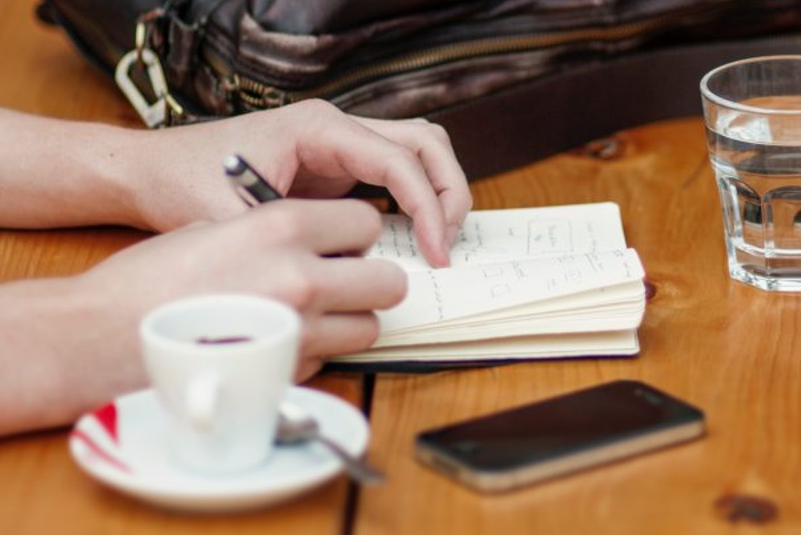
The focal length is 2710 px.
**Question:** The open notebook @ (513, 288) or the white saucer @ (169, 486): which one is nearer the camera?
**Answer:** The white saucer is closer to the camera.

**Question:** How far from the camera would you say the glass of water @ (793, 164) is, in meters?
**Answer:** Estimated at 1.184 m.

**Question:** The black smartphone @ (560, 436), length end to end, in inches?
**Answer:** I'd guess 4.3 in.

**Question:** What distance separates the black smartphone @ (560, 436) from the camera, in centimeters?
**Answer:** 104.4 cm or so.

